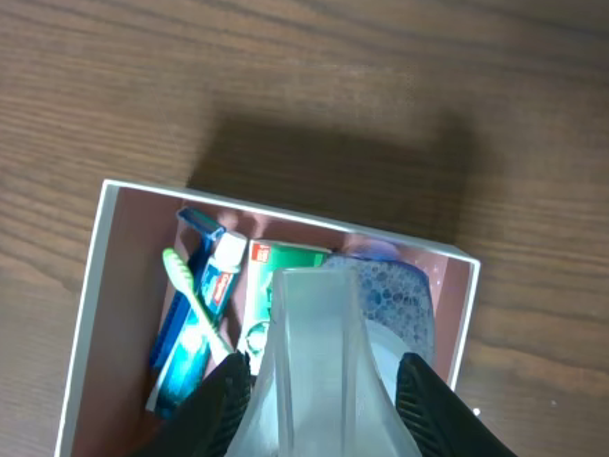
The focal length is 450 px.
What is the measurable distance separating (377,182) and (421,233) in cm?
4.5

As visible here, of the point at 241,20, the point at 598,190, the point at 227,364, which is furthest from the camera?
the point at 241,20

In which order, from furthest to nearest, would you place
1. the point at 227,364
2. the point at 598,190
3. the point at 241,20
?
the point at 241,20 → the point at 598,190 → the point at 227,364

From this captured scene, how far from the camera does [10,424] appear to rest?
0.361 meters

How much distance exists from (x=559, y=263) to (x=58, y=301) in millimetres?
357

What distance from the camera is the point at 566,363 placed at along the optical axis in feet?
0.913

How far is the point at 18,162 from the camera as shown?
35.1 centimetres

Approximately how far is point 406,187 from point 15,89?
304 millimetres

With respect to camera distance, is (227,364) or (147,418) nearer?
(227,364)

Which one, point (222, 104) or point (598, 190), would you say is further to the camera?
point (222, 104)

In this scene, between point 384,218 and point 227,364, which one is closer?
point 227,364

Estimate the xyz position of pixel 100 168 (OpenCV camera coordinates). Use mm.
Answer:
(-151, -45, 337)

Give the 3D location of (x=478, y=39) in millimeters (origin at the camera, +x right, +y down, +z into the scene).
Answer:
(112, -122, 282)

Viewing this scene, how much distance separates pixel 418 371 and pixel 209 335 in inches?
9.29

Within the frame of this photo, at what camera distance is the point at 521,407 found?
0.934 feet

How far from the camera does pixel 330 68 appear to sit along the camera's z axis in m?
0.302

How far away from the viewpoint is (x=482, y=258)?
287 millimetres

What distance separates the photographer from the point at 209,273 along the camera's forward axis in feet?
0.983

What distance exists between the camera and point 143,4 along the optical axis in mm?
327

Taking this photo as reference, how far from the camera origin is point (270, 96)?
1.018ft

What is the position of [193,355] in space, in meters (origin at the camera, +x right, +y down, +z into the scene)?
(-0.075, 0.086, 0.309)

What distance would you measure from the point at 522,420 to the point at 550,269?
0.327ft

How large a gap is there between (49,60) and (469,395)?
1.269 ft
